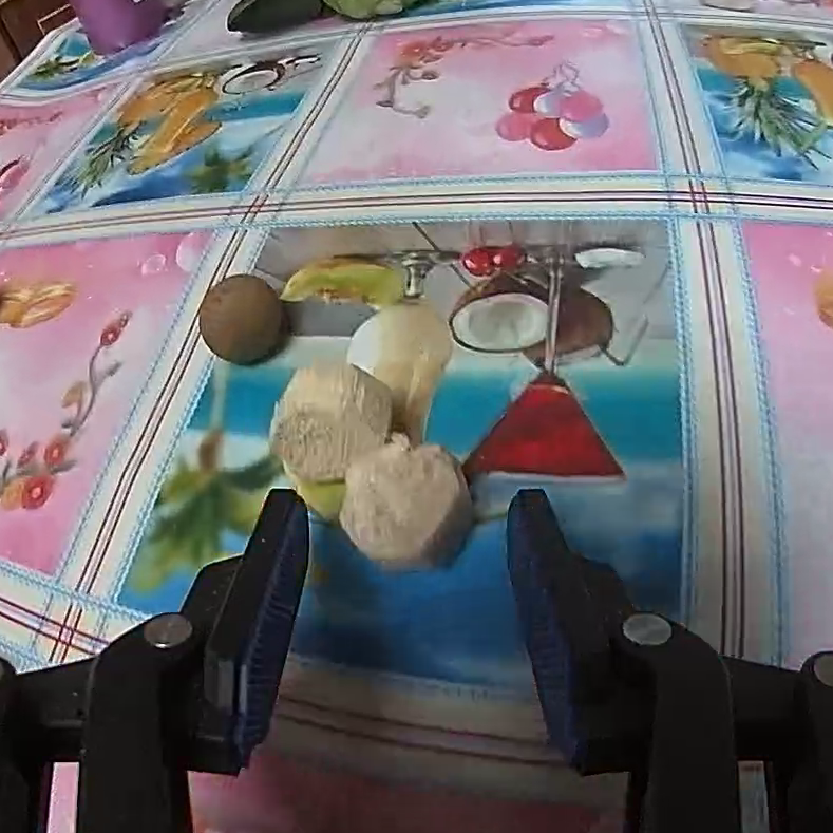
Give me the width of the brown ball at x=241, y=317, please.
The brown ball at x=241, y=317: about 2.4 centimetres.
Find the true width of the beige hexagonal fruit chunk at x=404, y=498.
Best guess: 2.5 centimetres.
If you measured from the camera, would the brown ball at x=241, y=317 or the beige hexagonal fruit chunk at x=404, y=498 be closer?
The beige hexagonal fruit chunk, it seems.
